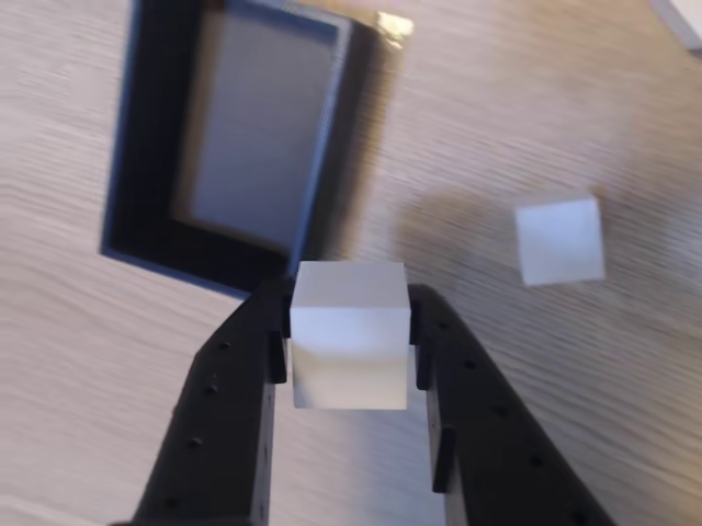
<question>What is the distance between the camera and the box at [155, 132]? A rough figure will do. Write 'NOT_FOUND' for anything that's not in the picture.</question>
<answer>around 16 centimetres</answer>
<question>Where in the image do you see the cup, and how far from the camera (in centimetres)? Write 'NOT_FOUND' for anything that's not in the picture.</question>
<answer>NOT_FOUND</answer>
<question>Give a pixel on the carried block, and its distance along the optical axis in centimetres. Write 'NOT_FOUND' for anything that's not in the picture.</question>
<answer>[348, 347], 11 centimetres</answer>
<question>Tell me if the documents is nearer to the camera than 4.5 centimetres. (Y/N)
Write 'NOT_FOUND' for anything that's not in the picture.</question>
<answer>NOT_FOUND</answer>
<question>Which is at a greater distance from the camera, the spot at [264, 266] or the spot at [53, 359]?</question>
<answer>the spot at [53, 359]</answer>
